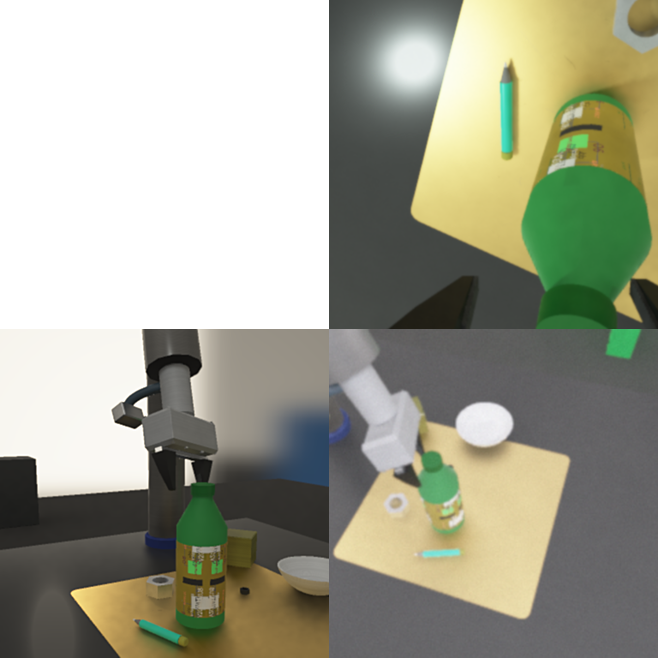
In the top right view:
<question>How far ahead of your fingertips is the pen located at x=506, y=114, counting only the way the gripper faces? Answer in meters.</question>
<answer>Estimated 0.157m.</answer>
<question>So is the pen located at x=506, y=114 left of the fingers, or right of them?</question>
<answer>That's left.</answer>
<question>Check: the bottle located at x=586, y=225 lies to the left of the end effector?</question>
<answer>no</answer>
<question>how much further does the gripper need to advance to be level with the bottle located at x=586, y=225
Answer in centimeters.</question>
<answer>2.0cm from the fingertips.</answer>
